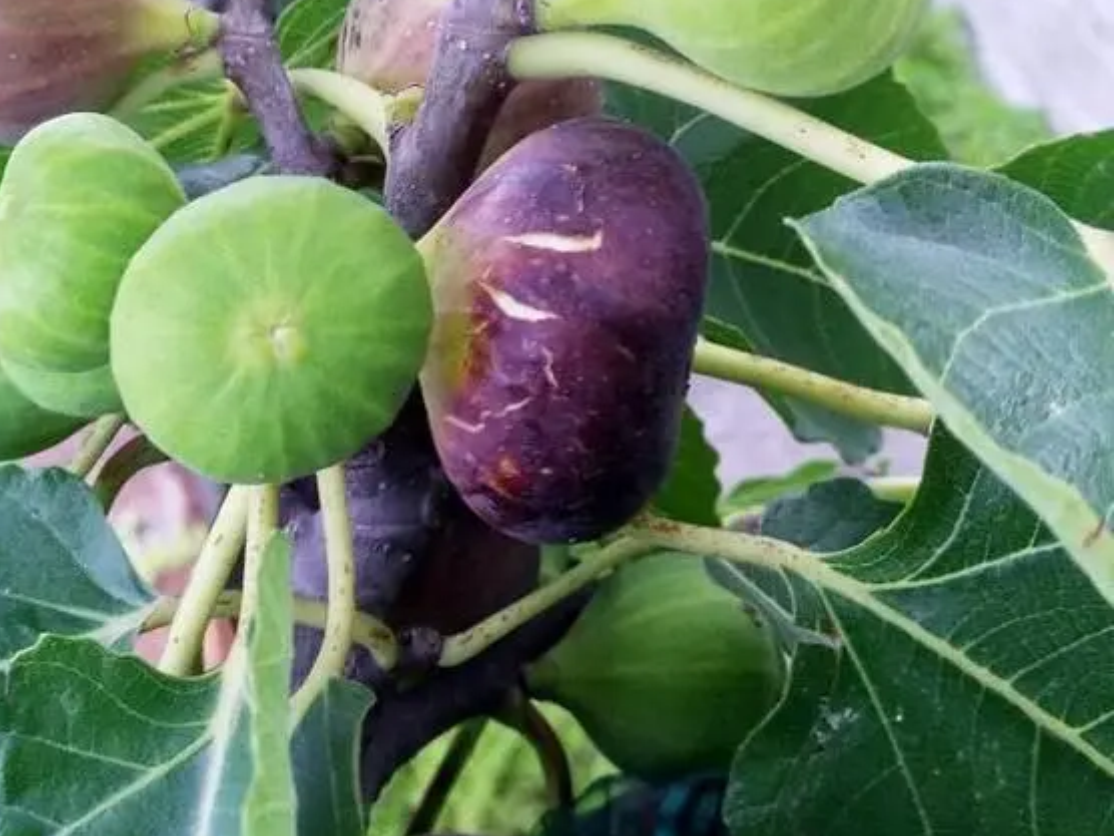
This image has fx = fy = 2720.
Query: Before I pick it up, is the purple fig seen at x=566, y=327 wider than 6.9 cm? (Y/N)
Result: N
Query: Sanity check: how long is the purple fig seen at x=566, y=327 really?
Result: Around 5.5 cm
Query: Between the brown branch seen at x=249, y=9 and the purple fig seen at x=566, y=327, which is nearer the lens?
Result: The purple fig
